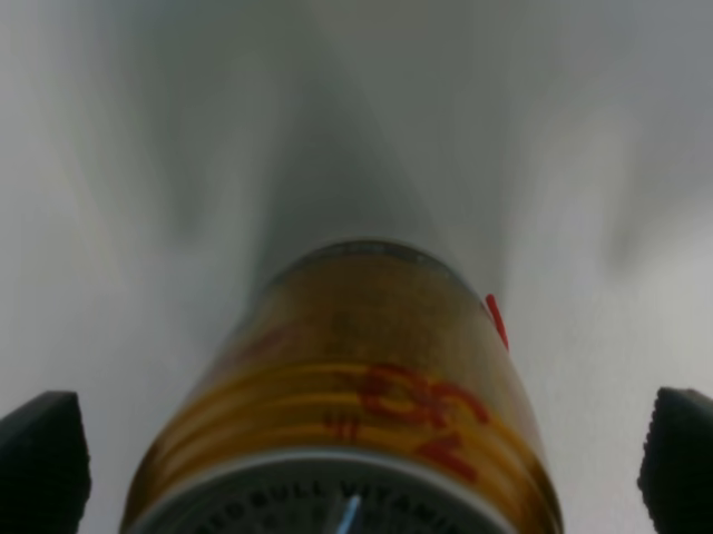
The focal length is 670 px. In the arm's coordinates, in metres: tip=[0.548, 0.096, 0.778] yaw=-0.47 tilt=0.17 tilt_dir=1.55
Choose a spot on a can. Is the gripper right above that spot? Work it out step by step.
Can: at (368, 379)
Where the gripper would land: (386, 352)
Offset right in the picture ~ 0.000 m
Offset up in the picture ~ 0.027 m, after correcting for the viewing angle (in raw pixels, the point is below the landing spot)
Picture right, in the arm's axes = (cos(yaw), sin(yaw)) = (cos(-0.47), sin(-0.47)) = (0.892, -0.453)
Picture up, in the arm's axes = (-sin(yaw), cos(yaw)) = (0.453, 0.892)
Move = offset right * picture right + offset up * picture up = 0.000 * (0.892, -0.453) + 0.027 * (0.453, 0.892) = (0.012, 0.024) m
Goal = tip + move = (0.548, 0.096) + (0.012, 0.024) = (0.560, 0.120) m
Length of the move = sqrt(0.012**2 + 0.024**2) = 0.027 m
Lined up (within 0.02 m)? 0.027 >= 0.02, so no
